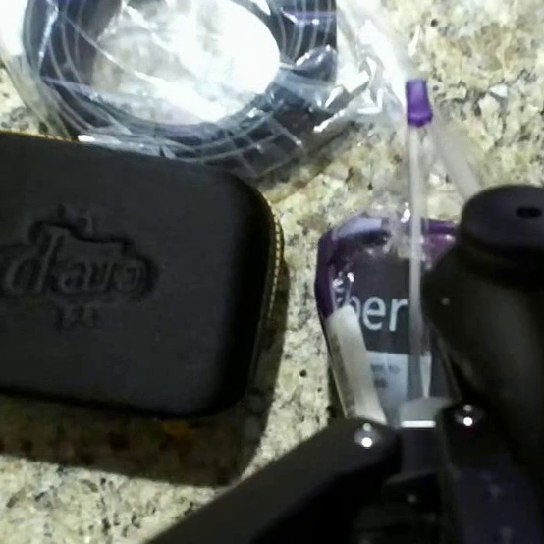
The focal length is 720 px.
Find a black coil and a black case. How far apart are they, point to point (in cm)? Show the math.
Black coil: pixel (245, 142), depth ≈ 30.0 cm
Black case: pixel (88, 255), depth ≈ 25.7 cm
Gap in the image plane ≈ 7.1 cm
Depth gap = 30.0 − 25.7 = 4.3 cm
Distance = √(gap in the image plane² + depth gap²) = √(7.1² + 4.3²) = 8.3 cm
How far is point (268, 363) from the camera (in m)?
0.315
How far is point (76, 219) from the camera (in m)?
0.258
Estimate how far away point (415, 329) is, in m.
0.209
